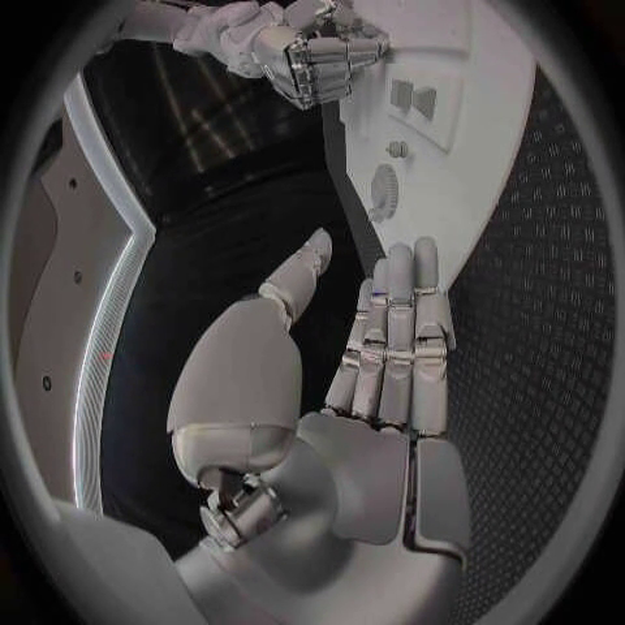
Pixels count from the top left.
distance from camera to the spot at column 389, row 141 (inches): 7
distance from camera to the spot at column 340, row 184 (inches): 19
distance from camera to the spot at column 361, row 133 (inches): 10
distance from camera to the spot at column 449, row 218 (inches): 5
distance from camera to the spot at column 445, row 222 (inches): 5
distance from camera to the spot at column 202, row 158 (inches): 41
